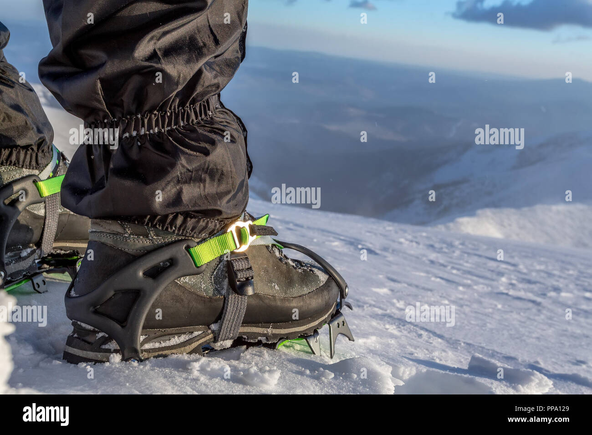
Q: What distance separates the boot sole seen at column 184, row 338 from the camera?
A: I'd estimate 75.6 cm.
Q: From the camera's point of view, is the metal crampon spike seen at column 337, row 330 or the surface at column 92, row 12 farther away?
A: The metal crampon spike seen at column 337, row 330 lies farther out.
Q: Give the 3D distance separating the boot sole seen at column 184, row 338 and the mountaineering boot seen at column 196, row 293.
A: 5.1 cm
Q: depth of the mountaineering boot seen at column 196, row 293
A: Estimated at 75.1 cm.
